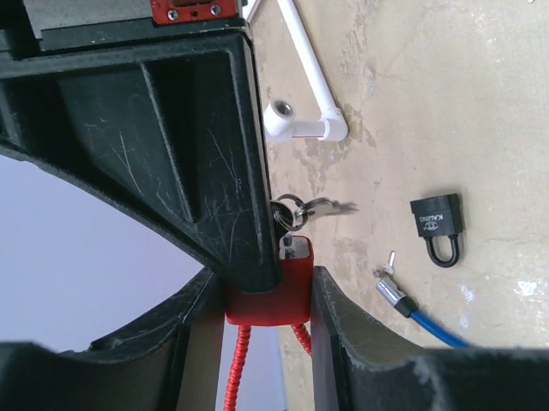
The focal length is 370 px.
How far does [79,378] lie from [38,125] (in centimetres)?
8.0

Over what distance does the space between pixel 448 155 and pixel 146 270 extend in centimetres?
56.7

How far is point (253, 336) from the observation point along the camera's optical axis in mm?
819

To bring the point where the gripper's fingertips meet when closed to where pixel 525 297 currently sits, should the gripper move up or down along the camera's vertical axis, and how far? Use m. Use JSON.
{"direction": "down", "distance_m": 0.072}

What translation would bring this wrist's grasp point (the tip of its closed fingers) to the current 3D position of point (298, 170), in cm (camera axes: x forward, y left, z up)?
(55.3, -4.9, 9.1)

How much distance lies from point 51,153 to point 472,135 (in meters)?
0.427

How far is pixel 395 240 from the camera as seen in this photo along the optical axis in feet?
1.698

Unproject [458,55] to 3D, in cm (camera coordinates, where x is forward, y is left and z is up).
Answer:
(41.8, -21.4, 17.5)

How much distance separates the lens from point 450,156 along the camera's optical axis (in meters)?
0.437

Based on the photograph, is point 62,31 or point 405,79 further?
point 405,79

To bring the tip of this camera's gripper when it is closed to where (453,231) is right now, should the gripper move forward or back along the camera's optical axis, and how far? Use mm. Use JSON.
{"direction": "forward", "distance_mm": 270}

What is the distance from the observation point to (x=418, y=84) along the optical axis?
46.7cm

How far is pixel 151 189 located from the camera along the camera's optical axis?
0.111m

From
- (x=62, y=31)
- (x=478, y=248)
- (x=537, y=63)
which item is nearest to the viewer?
(x=62, y=31)

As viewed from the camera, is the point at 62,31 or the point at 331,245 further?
the point at 331,245

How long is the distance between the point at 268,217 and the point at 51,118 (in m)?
0.066

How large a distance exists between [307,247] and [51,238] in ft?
2.115

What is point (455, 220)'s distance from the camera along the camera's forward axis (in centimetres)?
41.9

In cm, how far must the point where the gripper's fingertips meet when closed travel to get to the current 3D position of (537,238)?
34.6

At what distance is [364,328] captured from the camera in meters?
0.080

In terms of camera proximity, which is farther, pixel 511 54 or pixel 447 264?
pixel 447 264

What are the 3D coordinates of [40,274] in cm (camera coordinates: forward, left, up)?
(63.1, 39.3, -11.6)

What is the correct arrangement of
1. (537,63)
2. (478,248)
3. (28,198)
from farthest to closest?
(28,198), (478,248), (537,63)

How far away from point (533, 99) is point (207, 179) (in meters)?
0.386

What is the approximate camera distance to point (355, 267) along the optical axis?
593 millimetres

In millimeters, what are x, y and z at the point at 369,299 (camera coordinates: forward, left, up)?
(571, -149, -147)

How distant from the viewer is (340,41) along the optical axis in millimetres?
580
